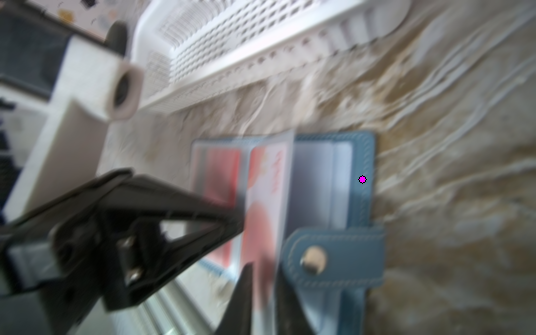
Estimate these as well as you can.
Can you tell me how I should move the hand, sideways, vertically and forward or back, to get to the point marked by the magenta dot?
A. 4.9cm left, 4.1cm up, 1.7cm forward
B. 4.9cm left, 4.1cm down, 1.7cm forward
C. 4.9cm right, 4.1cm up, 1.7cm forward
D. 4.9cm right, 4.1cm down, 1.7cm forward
C
